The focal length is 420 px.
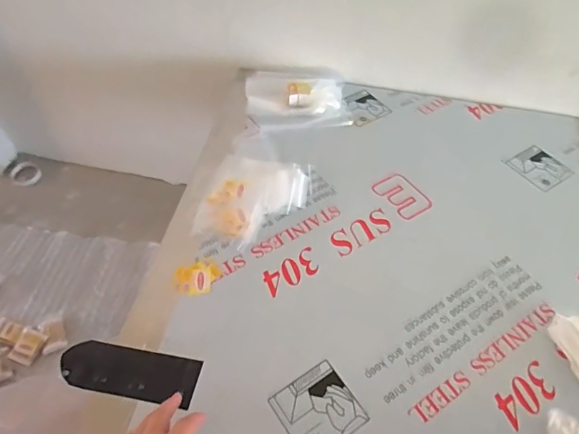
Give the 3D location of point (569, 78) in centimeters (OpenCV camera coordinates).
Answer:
(55.3, -27.4, 82.1)

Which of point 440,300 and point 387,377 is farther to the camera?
point 440,300

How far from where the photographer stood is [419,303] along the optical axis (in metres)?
0.616

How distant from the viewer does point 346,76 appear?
938mm

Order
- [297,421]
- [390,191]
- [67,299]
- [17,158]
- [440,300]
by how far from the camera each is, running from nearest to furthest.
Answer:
[297,421] → [440,300] → [390,191] → [67,299] → [17,158]

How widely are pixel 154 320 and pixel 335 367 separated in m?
0.255

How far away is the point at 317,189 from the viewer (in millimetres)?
738

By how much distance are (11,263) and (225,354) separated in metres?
0.845

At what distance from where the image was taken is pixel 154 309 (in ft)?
1.982

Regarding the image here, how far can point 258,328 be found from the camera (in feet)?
1.940

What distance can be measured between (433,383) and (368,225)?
0.835 ft

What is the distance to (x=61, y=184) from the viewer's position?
4.219 feet

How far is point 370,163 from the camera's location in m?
0.791

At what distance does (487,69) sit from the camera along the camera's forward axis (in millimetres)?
859

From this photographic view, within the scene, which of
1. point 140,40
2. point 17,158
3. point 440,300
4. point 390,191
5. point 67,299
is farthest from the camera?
point 17,158

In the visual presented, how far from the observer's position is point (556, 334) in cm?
58.7

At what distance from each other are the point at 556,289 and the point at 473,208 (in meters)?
0.177

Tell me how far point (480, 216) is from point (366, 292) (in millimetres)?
255

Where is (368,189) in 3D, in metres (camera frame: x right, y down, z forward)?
(0.140, -0.048, 0.748)

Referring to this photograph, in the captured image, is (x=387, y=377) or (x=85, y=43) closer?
(x=387, y=377)

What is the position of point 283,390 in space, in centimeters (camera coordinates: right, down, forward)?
(-0.8, 22.0, 54.5)

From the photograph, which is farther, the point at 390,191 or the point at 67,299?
the point at 67,299

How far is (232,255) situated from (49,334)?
63.1 centimetres
